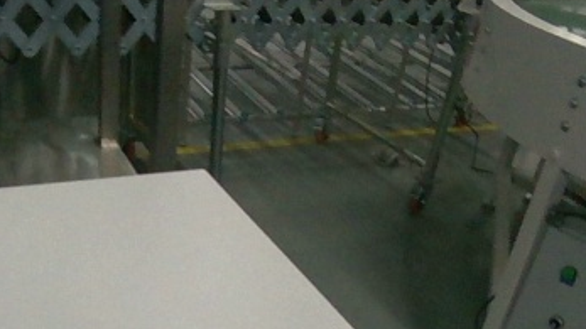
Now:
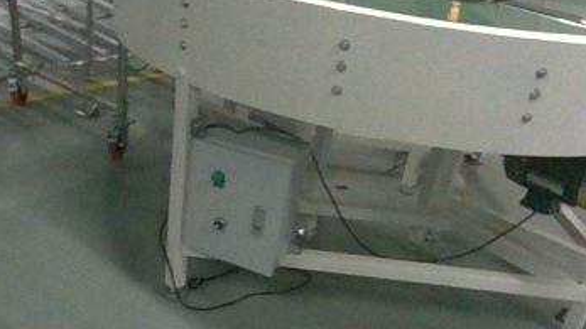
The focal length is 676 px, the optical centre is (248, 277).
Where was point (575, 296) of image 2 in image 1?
out of view
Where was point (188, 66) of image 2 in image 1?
[566, 149]
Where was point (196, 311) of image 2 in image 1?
out of view
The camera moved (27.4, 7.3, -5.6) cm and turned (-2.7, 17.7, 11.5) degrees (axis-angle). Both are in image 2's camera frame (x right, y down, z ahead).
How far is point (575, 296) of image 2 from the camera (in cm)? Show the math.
Same point in image 1: out of view, so can't triangulate
Estimated depth ≈ 188.0 cm
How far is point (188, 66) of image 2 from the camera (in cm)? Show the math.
Same point in image 1: (566, 149)
Lens distortion: small
Corrected for the turn = (566, 149) rotated by (2.7, -17.7, -11.5) degrees = (309, 91)
Disparity in x = 309 - 188 = 121 px
Pixels from centre = 309 - 248 = 61 px
Depth = (focal length × move right - pixels from centre × move ahead) / disparity = (676 × 27.4 - 61 × (-5.6)) / 121 = (18522.4 - (-341.6)) / 121 = 18864 / 121 = 155.9 cm
